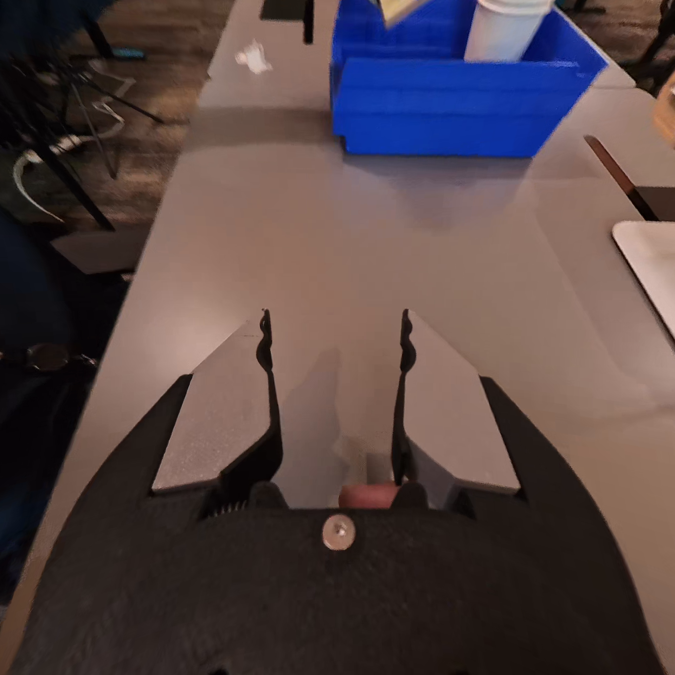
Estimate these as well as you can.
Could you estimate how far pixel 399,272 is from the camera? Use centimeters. Pixel 399,272 sits about 29.7 centimeters away.
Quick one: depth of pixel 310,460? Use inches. About 8.3 inches from the camera.
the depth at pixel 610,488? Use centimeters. Estimated at 20.7 centimeters.
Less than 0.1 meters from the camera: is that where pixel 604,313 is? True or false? False.
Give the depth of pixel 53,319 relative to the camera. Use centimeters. The camera is 28.7 centimeters from pixel 53,319.
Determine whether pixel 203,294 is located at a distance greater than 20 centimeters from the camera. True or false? True.
